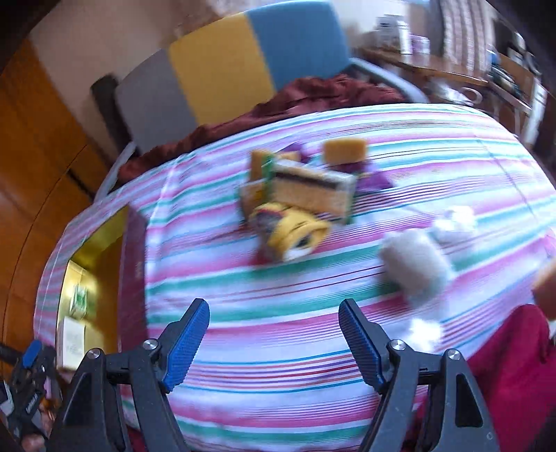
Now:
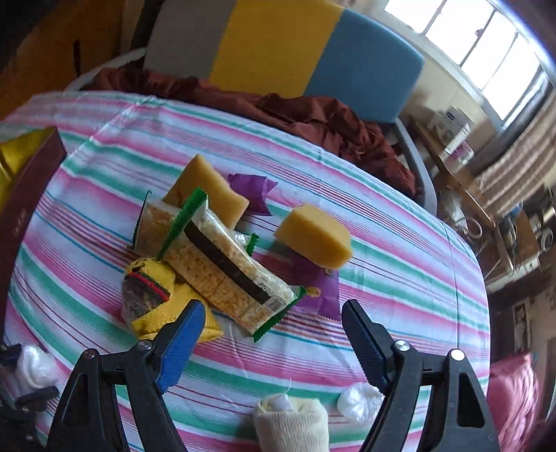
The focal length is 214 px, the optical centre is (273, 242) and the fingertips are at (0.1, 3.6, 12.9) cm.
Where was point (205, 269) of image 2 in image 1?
[298, 189]
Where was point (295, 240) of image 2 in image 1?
[334, 156]
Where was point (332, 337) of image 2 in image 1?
[397, 200]
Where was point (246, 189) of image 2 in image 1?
[290, 150]
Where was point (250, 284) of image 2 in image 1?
[326, 183]
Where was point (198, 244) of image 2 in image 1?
[287, 178]
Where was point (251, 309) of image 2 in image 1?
[335, 198]
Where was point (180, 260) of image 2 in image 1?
[282, 192]
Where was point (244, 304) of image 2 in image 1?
[329, 197]
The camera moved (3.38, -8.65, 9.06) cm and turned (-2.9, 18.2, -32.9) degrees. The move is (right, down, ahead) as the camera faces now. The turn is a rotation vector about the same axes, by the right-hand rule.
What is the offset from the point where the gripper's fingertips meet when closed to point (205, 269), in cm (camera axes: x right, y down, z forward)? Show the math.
Same point in image 1: (298, 189)
Lens distortion: small
Corrected for the turn = (298, 189) rotated by (2.9, -18.2, 32.9) degrees = (261, 182)
Parallax in y = 182 - 269 = -87 px
Pixels from centre = 182 - 242 = -60 px
Depth = (focal length * move down - pixels from centre * move ahead) / parallax = (214 * (-8.65) - (-60) * 9.06) / (-87) = (-1851.1 - (-543.6)) / (-87) = -1307.5 / (-87) = 15.0 cm
Right of the camera ~ -5.0 cm
Down from the camera ~ 2.0 cm
From the fingertips = (right, down, depth) - fingertips = (-5.0, 2.0, 15.0) - (0.1, 3.6, 12.9) = (-5.1, -1.6, 2.1) cm
Would closing now pinch that exact spot? no
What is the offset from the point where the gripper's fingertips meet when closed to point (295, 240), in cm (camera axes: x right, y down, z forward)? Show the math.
Same point in image 1: (334, 156)
Lens distortion: too large to triangulate
Estimated depth ~ 18.5 cm
Right of the camera = (x - centre x) * depth / focal length = (295 - 273) * 18.5 / 214 = 1.9 cm
Down from the camera = (y - centre y) * depth / focal length = (240 - 242) * 18.5 / 214 = -0.2 cm
From the fingertips = (right, down, depth) - fingertips = (1.9, -0.2, 18.5) - (0.1, 3.6, 12.9) = (1.8, -3.8, 5.6) cm
Would closing now pinch that exact spot? no
